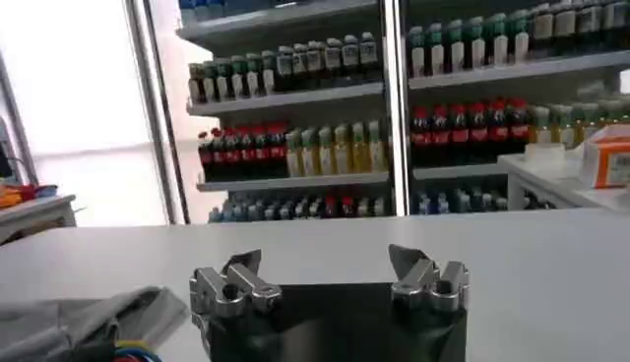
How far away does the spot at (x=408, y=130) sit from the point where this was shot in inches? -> 47.1 inches
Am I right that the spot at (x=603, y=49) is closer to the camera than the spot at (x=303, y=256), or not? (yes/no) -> no
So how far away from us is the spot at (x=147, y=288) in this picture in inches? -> 14.7 inches
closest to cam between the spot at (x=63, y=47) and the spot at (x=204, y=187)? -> the spot at (x=204, y=187)
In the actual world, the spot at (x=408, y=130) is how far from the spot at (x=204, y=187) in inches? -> 37.4 inches
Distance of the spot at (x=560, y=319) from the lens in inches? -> 11.7 inches
